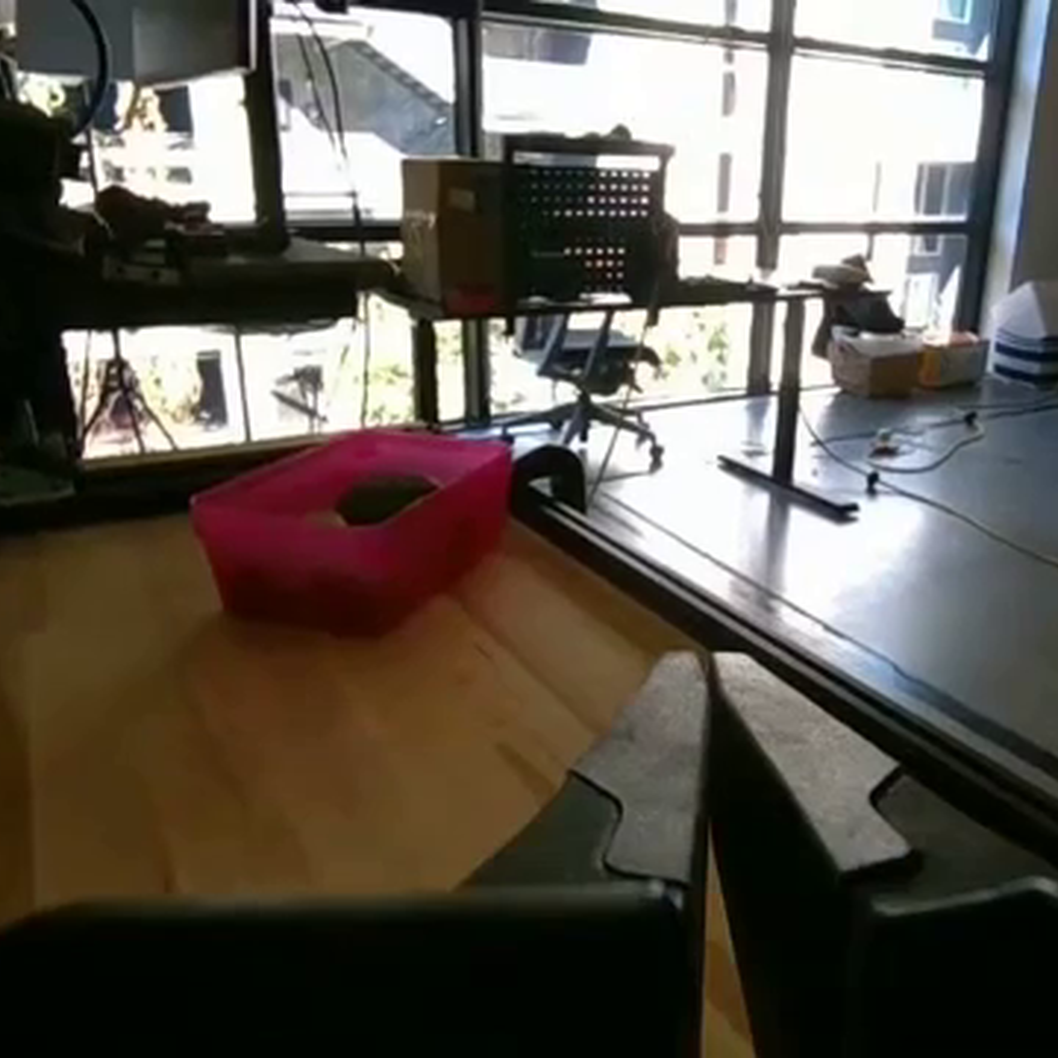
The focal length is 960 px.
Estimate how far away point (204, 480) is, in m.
0.726
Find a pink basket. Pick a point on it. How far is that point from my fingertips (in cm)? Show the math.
Where the fingertips would meet: at (721, 695), depth ≈ 10.9 cm
Pink basket: at (339, 577), depth ≈ 51.1 cm
Forward = object depth - fingertip depth = 51.1 - 10.9 = 40.2 cm
Right of the fingertips ≈ -16.5 cm
Down from the fingertips ≈ 0.6 cm
Distance = √(forward² + right² + down²) = √(40.2² + (-16.5)² + 0.6²) = 43.5 cm
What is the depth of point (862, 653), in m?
2.417
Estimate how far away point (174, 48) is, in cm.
121.8
